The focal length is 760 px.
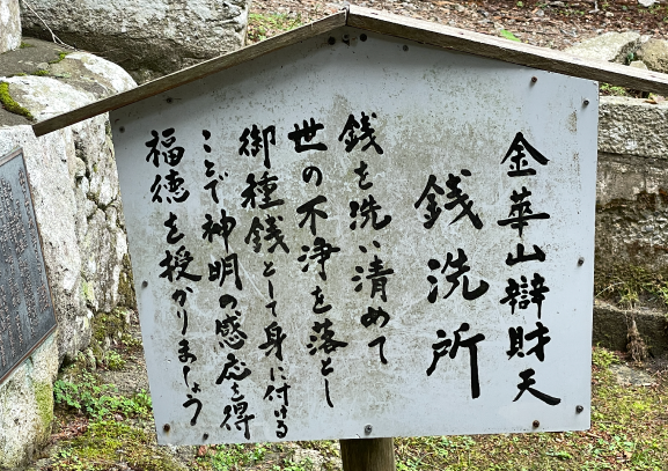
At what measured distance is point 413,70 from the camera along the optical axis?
6.73 ft

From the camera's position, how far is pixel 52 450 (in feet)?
12.4

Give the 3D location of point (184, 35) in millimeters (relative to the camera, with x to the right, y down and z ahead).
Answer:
(-1088, -1459, 5605)

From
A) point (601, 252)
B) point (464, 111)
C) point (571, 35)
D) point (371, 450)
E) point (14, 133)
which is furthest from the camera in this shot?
point (571, 35)

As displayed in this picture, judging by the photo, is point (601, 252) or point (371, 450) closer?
point (371, 450)

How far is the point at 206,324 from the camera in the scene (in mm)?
2200

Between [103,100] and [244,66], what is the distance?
387mm

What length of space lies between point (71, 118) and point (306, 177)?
65cm

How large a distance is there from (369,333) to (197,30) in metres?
4.01

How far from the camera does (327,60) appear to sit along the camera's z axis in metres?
2.05

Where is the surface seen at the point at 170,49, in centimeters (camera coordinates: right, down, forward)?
(-120, -137, 564)

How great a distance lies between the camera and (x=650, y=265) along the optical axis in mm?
5347

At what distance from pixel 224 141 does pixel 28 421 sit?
228 cm

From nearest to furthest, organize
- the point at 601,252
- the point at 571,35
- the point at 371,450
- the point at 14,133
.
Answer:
the point at 371,450, the point at 14,133, the point at 601,252, the point at 571,35

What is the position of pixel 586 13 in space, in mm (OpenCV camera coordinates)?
(2440, -2147, 7393)

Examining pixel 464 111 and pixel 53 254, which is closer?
pixel 464 111

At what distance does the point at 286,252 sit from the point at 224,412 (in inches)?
20.7

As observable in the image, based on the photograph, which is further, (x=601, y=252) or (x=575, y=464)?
(x=601, y=252)

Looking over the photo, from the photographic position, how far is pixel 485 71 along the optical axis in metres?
2.05

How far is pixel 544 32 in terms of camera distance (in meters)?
7.01

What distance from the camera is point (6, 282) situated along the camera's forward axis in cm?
357

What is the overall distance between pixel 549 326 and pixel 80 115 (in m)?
1.43

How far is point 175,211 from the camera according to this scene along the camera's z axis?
2.15 meters
